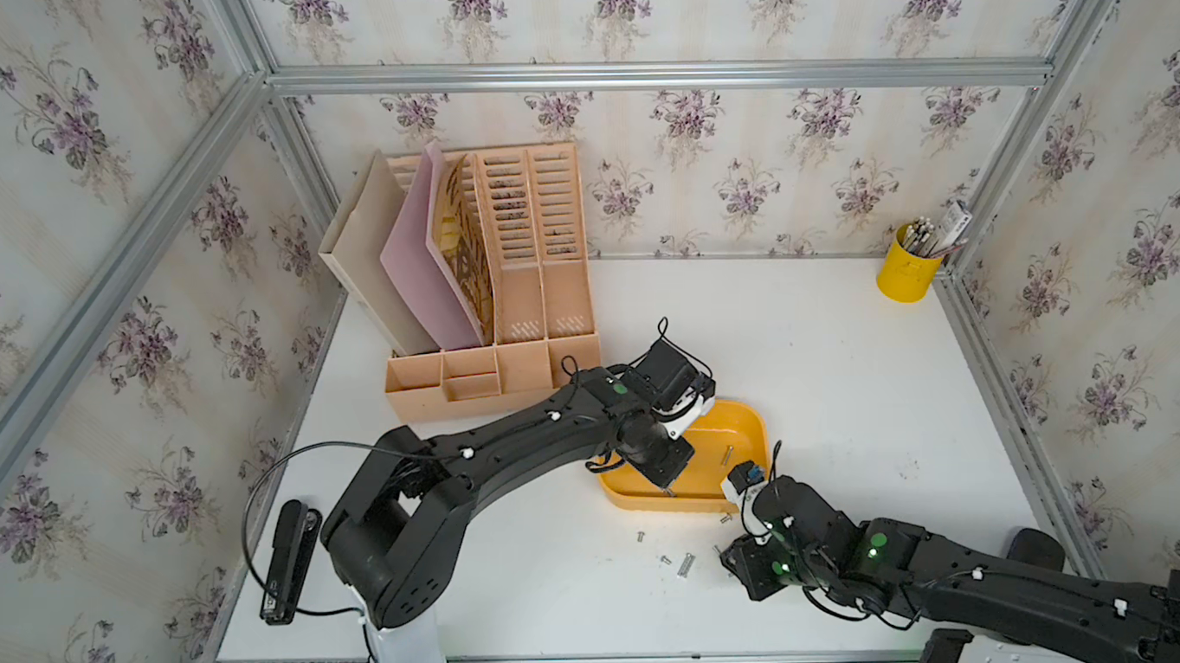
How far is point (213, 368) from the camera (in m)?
0.880
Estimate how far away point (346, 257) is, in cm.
83.0
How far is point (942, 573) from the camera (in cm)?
55.2
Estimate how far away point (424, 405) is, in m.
0.959
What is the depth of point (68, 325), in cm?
62.3
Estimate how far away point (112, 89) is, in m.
0.696
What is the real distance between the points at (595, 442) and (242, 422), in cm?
65.4
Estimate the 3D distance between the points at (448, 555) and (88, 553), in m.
0.484
